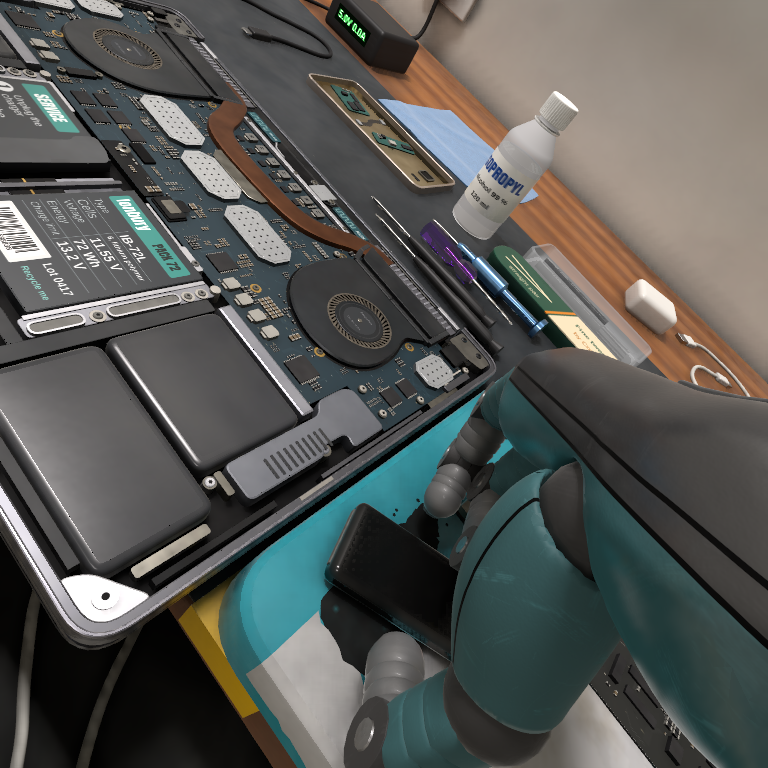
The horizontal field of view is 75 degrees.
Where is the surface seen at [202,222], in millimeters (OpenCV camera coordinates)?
(-89, -79, 246)

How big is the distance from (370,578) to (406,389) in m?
0.108

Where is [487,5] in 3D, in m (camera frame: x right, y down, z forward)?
(0.144, -0.526, 0.697)

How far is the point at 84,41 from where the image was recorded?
0.281 meters

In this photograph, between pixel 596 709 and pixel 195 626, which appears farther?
pixel 596 709

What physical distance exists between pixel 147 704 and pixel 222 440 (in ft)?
0.366

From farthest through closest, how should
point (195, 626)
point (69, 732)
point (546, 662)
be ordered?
1. point (69, 732)
2. point (195, 626)
3. point (546, 662)

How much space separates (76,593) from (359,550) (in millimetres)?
79

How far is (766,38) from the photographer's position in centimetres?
54.3

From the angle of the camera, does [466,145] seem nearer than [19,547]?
No

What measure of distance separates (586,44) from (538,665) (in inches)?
30.43

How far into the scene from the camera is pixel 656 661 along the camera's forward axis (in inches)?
2.46

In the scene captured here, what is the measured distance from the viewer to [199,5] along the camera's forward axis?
1.396ft

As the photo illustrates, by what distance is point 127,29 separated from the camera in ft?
1.026

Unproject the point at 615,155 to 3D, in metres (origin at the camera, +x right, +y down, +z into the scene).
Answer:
(0.306, -0.302, 0.662)

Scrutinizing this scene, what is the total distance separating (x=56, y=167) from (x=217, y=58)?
0.634ft

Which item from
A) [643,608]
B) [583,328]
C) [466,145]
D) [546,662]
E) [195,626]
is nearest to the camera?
[643,608]

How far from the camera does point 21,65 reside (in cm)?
24.3

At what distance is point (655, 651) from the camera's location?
6.2 cm

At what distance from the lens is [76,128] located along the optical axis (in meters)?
0.236

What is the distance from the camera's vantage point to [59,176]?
0.221 metres

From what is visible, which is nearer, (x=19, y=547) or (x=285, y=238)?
(x=19, y=547)

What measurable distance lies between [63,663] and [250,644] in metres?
0.102
